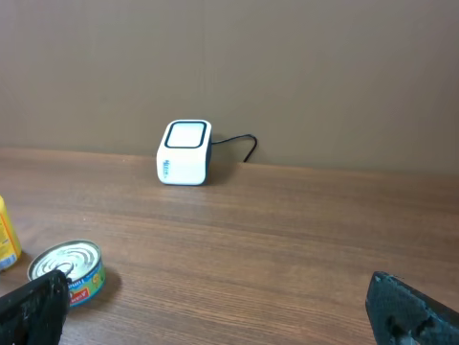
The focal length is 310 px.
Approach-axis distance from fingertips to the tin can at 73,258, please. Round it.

20 centimeters

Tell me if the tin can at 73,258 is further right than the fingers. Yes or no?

No

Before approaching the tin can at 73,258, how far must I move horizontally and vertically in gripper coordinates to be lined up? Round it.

16 centimeters to the left, then 16 centimeters down

